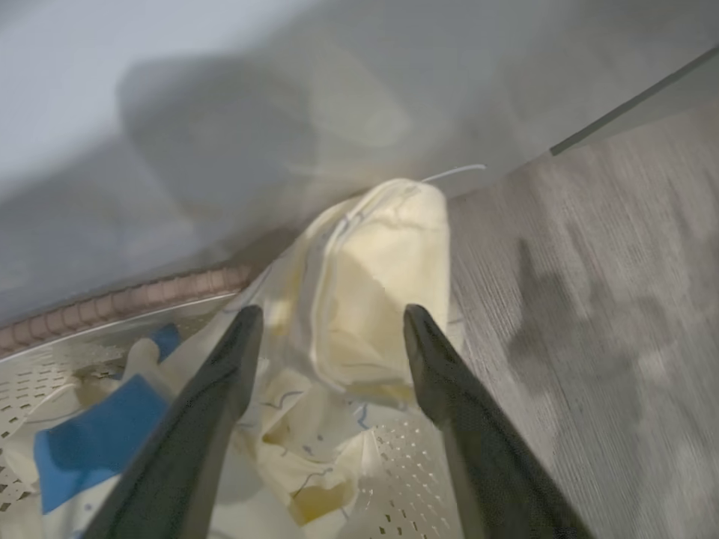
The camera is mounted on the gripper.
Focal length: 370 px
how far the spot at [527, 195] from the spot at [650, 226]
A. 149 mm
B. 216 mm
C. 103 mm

A

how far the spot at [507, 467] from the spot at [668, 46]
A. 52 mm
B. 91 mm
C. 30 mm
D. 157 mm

D

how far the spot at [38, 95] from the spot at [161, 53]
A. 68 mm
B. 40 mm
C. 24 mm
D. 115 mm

C

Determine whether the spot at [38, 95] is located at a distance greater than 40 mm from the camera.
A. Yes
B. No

A

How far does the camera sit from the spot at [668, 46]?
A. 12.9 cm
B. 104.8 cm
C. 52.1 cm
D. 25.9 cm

A

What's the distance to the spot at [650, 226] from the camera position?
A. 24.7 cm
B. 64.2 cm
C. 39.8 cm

C

